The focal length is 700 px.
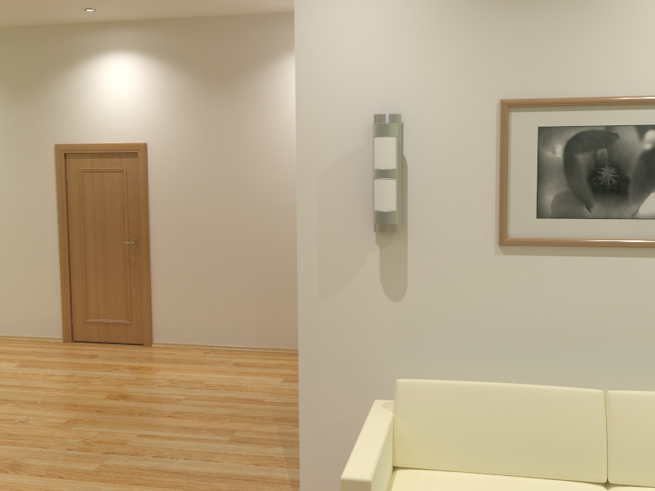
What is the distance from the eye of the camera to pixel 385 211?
3.34m

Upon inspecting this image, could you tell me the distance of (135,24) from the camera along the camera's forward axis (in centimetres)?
701

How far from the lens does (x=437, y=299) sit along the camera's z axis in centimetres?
347

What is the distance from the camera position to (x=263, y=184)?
6922 millimetres

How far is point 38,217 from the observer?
7.49 metres

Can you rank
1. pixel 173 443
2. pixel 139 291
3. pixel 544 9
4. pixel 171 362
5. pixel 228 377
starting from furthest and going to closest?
pixel 139 291 > pixel 171 362 > pixel 228 377 > pixel 173 443 > pixel 544 9

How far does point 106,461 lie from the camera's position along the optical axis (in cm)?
451

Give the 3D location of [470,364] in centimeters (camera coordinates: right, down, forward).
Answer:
(71, 59, 348)

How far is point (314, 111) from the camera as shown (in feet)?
11.5

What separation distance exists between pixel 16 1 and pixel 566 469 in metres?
5.88

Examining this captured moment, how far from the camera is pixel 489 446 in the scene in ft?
10.1

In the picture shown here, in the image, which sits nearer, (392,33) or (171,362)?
(392,33)

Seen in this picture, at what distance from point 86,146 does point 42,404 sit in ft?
9.30

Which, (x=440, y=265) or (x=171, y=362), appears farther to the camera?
(x=171, y=362)

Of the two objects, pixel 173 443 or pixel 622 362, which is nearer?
pixel 622 362

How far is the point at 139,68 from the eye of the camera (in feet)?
23.2

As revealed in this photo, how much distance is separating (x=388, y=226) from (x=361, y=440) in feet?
3.49

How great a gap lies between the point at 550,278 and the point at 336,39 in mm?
1562

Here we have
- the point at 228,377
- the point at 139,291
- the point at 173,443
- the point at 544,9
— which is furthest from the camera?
the point at 139,291

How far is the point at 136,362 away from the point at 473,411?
14.6 ft

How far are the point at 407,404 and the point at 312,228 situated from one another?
0.99 metres

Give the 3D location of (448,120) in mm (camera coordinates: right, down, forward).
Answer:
(588, -607, 3364)

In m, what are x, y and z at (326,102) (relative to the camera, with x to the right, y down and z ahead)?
(0.00, -0.72, 3.48)
